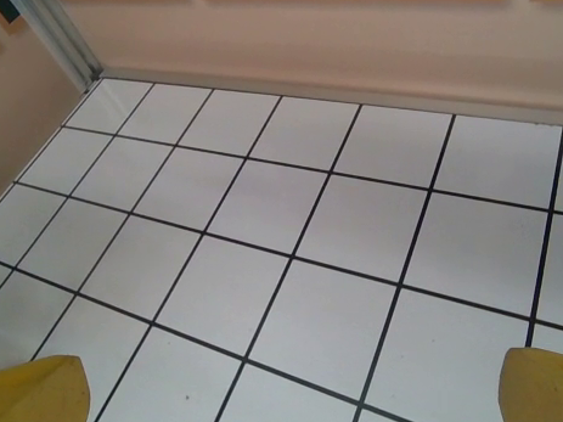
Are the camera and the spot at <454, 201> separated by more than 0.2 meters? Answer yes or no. Yes
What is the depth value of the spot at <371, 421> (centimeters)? 34.4 centimeters
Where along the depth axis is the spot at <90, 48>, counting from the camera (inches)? 28.4 inches
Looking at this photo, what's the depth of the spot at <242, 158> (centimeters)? 52.9 centimeters
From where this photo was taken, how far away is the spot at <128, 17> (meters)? 0.631 meters
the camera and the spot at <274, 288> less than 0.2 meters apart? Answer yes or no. No
